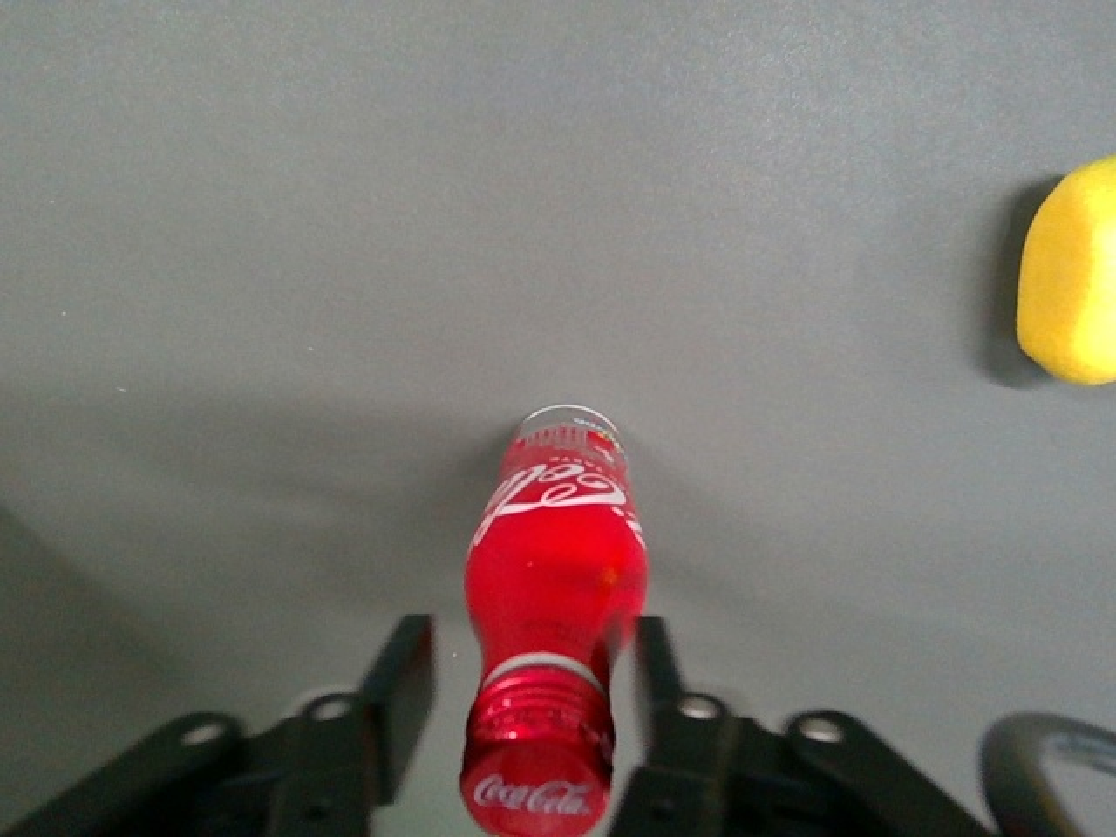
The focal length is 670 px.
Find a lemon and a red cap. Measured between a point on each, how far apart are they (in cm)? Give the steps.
Lemon: pixel (1068, 269), depth ≈ 23.7 cm
Red cap: pixel (536, 771), depth ≈ 11.3 cm
Difference in the image plane ≈ 21.6 cm
Depth difference = 23.7 - 11.3 = 12.4 cm
Distance = √(difference in the image plane² + depth difference²) = √(21.6² + 12.4²) = 24.9 cm
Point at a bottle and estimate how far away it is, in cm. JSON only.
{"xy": [555, 567], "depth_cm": 16.0}
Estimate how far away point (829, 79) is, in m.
0.255
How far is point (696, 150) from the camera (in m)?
0.261
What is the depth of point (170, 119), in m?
0.261
